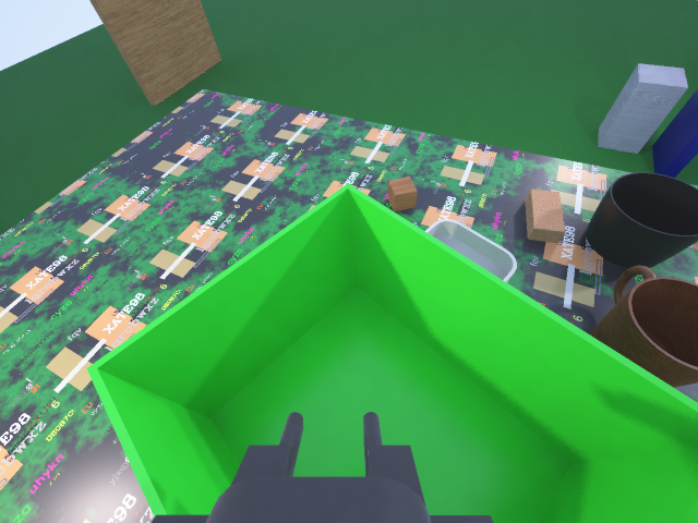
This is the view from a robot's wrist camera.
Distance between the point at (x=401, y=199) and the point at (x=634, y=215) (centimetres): 34.3
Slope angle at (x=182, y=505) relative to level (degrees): 90
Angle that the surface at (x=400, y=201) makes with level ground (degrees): 89
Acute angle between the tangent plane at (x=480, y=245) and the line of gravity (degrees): 2
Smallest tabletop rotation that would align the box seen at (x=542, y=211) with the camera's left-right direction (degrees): 75
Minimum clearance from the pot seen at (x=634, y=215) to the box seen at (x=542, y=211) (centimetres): 3.6
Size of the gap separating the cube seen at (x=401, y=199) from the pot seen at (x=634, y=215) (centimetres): 24.7
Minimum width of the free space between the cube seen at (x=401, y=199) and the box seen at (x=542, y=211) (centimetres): 17.1
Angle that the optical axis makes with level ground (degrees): 54
